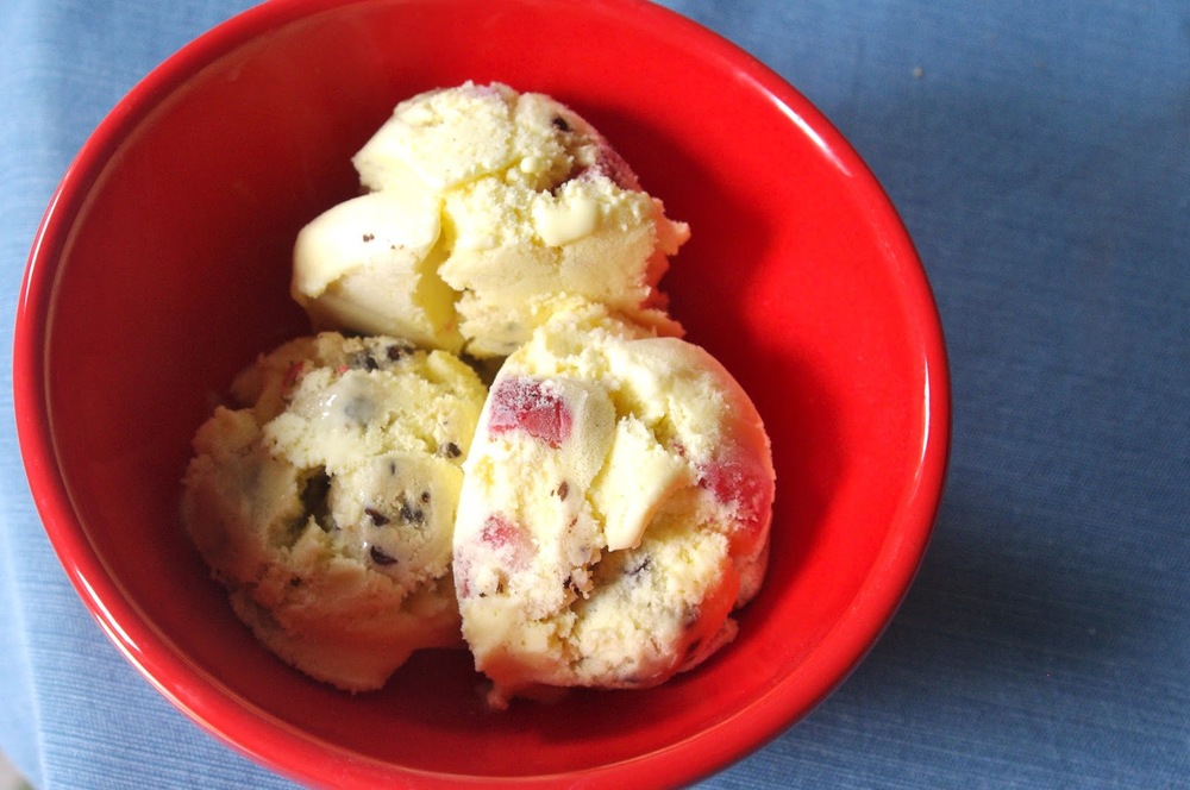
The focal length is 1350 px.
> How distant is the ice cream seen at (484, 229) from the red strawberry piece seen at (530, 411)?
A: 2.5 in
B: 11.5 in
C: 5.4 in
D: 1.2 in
D
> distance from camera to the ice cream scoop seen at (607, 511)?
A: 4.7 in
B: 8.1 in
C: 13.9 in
B
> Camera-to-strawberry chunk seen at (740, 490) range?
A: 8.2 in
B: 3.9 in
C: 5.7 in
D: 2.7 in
A
